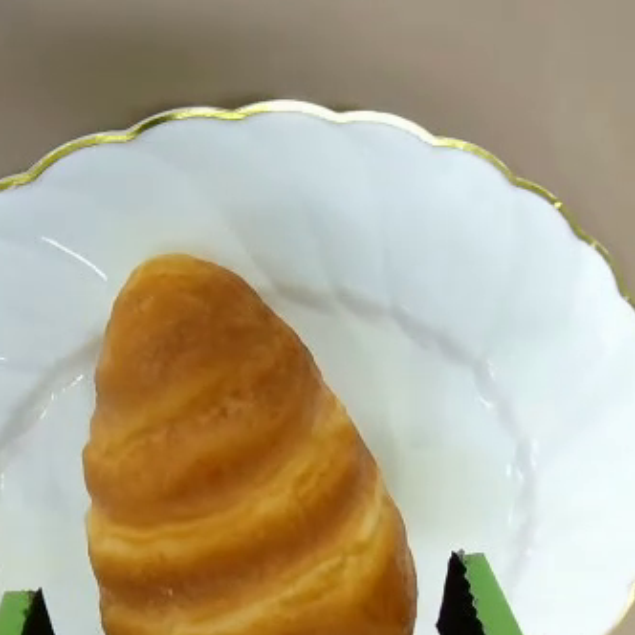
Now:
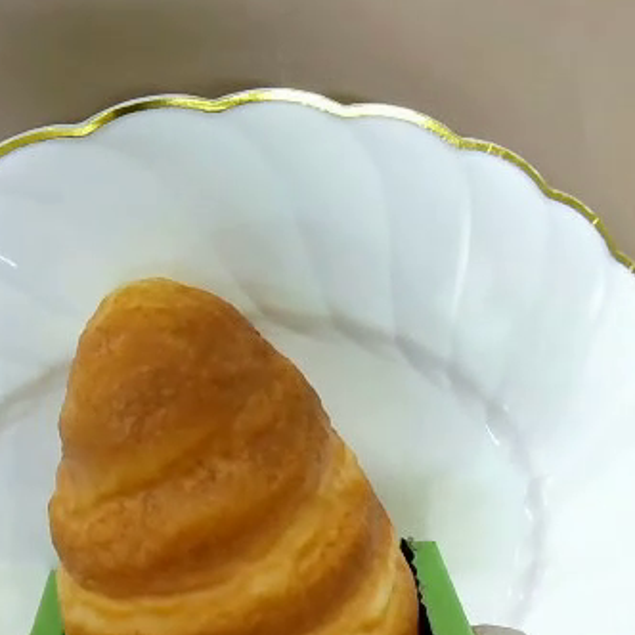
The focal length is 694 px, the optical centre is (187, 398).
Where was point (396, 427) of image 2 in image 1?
[394, 389]
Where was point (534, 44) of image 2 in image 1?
[504, 57]
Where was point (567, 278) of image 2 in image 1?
[537, 256]
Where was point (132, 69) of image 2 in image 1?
[164, 87]
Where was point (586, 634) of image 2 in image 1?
[581, 592]
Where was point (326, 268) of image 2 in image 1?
[328, 250]
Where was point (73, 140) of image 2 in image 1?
[118, 144]
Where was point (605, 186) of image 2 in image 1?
[574, 178]
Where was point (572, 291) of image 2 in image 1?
[543, 268]
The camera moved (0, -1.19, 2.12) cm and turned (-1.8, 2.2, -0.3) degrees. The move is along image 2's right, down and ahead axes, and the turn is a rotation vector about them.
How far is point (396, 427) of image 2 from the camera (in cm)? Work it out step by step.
In image 1: (394, 389)
Lens distortion: too large to triangulate
Estimated depth ≈ 12.8 cm
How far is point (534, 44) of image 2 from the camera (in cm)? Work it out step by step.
In image 1: (504, 57)
Lens distortion: too large to triangulate
Estimated depth ≈ 10.6 cm
